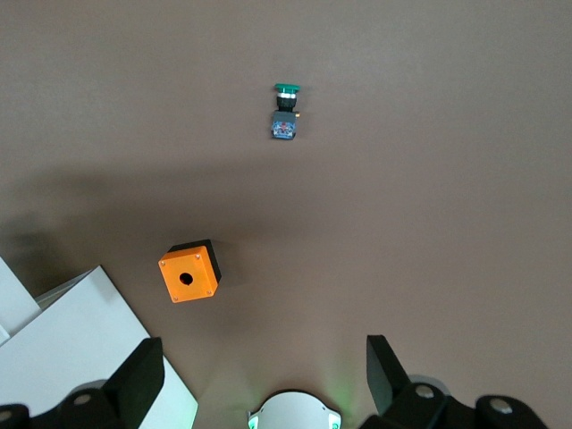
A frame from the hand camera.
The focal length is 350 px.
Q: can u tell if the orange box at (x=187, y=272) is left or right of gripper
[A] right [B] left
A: B
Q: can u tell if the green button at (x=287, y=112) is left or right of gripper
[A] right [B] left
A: A
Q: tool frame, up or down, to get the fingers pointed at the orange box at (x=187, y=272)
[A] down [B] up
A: A
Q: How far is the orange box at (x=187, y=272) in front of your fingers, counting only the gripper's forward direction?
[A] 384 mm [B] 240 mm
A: A
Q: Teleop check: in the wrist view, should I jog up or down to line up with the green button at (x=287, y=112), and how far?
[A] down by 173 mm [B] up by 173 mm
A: B
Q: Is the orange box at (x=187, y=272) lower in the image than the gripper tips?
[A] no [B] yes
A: A
